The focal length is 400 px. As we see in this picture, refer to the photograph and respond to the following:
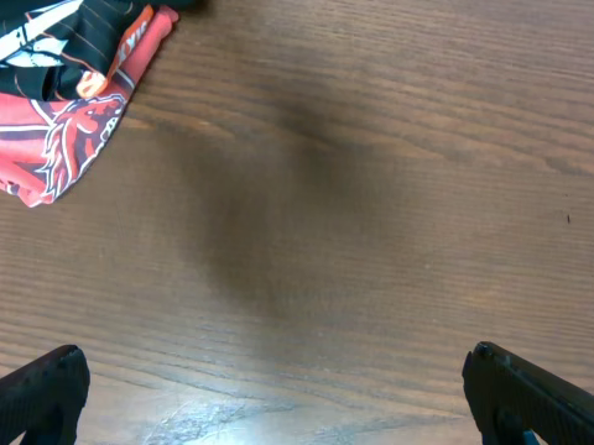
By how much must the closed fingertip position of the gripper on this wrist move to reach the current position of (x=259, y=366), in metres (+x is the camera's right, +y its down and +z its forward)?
(-0.020, 0.062, 0.171)

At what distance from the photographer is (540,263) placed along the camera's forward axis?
298mm

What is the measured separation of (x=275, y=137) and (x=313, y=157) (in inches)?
1.29

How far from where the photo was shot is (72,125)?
26.9 centimetres

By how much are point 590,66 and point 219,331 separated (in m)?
0.367

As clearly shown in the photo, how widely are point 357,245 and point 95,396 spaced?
0.202 m

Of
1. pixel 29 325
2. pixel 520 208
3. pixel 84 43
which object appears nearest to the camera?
pixel 84 43

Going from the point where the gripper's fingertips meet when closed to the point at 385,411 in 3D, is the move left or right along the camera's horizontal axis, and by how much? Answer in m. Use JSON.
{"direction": "right", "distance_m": 0.064}

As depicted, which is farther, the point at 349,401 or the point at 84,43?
the point at 349,401

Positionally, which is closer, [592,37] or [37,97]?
[37,97]

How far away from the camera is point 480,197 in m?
0.307

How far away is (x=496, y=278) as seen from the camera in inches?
11.54

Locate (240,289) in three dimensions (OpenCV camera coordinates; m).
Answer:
(-0.039, 0.047, 0.277)

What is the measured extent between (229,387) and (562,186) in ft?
0.942

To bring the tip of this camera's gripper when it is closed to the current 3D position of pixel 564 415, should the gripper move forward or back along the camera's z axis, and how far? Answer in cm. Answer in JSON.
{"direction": "back", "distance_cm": 2.8}

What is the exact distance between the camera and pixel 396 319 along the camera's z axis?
0.921ft

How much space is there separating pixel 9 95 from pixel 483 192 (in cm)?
33.8

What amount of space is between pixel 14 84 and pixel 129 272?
14.0cm

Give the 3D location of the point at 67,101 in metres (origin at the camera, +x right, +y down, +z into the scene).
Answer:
(-0.154, -0.081, 0.260)

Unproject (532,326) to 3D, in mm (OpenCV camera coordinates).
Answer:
(165, 73, 287)

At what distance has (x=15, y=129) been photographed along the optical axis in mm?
257

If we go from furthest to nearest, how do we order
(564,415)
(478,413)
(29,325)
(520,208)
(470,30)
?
(470,30)
(520,208)
(29,325)
(478,413)
(564,415)

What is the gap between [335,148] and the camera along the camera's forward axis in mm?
307

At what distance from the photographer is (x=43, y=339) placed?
25.8cm

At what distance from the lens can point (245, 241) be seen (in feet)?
0.934

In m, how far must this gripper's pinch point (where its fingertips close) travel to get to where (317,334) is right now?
0.185

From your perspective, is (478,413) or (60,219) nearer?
(478,413)
